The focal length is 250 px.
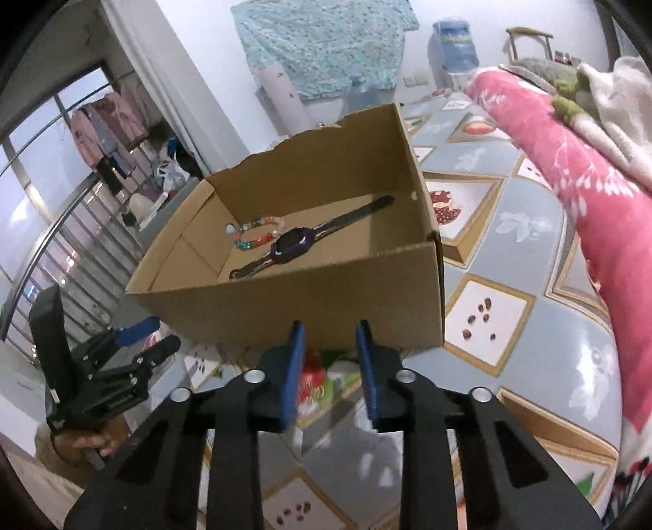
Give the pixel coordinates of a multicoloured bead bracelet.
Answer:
(257,235)

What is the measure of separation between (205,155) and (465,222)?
1.838 meters

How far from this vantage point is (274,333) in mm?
183

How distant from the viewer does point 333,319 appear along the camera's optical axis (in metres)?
0.152

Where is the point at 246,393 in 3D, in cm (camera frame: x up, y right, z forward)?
(-3.8, -2.7, 6.9)

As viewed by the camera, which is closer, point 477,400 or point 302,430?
point 477,400

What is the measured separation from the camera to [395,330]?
15.0 centimetres

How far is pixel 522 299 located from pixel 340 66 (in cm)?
202.2

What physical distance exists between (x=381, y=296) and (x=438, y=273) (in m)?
0.032

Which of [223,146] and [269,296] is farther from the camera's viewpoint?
[223,146]

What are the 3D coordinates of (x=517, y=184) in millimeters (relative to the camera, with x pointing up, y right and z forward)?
(92, 196, 206)

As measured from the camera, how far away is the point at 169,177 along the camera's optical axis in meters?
1.308

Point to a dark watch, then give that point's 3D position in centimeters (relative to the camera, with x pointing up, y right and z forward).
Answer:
(291, 245), at (2.9, -4.7, 28.9)

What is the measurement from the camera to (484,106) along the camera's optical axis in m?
0.344

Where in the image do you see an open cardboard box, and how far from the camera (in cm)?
(285, 302), 14.5 cm

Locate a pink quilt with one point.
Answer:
(571,171)

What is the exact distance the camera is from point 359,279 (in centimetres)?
11.9

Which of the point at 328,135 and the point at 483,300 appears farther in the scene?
the point at 328,135

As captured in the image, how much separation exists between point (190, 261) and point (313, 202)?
19.4 cm

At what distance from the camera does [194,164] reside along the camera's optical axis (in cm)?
156.8

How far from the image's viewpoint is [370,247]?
0.255 m
